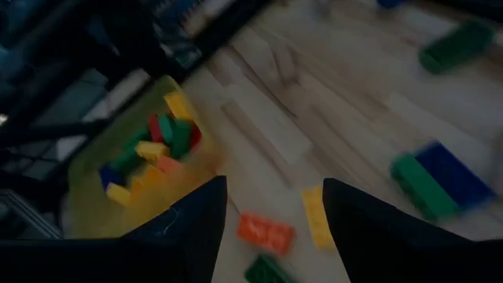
The camera sees the green brick at x=432, y=200 at a depth of 23 centimetres.
In reality, the green brick at x=432, y=200 is 3 centimetres wide.
The yellow block at x=311, y=195 is at a depth of 29 centimetres.
The camera depth at the yellow brick at x=175, y=99 is 43 centimetres.
